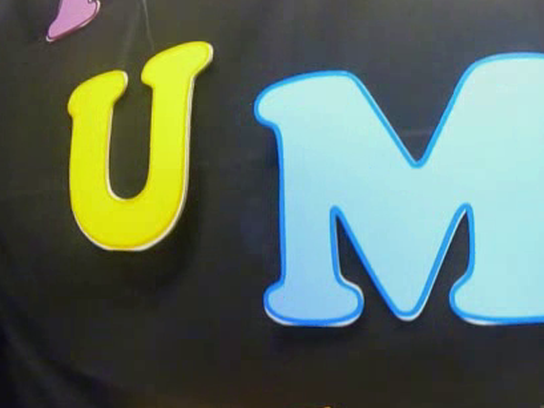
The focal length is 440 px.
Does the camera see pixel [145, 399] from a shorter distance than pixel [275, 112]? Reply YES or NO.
NO.
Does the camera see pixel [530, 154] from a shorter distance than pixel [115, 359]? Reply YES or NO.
YES.
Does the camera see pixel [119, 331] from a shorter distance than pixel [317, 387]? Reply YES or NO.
NO.
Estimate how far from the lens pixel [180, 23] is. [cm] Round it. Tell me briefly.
The depth is 52 centimeters.
